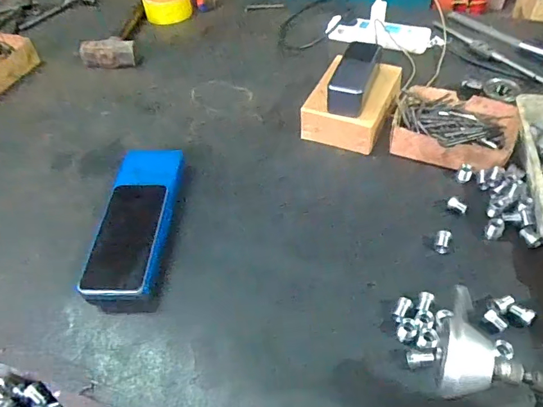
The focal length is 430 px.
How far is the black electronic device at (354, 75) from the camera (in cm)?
67.1
